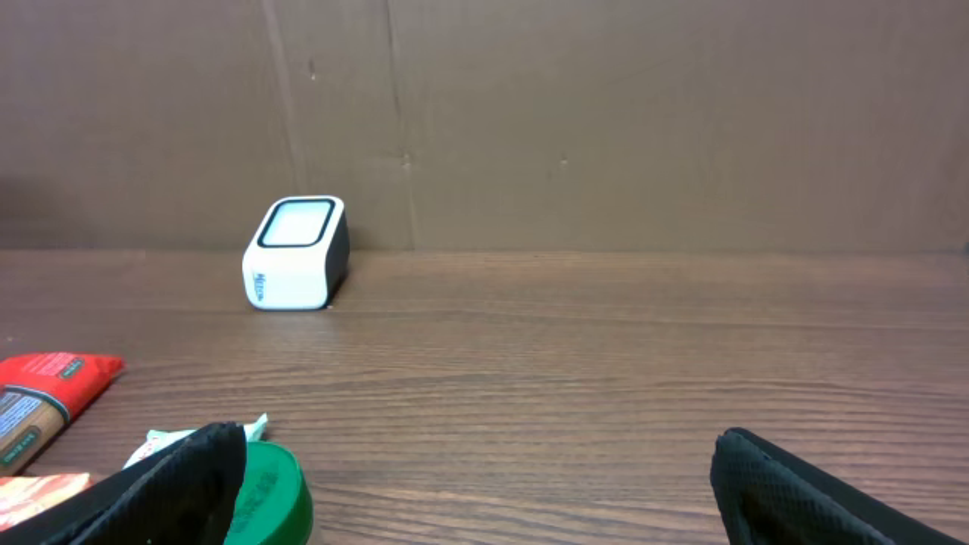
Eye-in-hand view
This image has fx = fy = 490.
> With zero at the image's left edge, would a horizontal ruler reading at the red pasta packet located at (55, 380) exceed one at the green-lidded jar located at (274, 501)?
no
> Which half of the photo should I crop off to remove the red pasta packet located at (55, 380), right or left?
left
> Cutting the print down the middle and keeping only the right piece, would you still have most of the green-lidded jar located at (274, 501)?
no
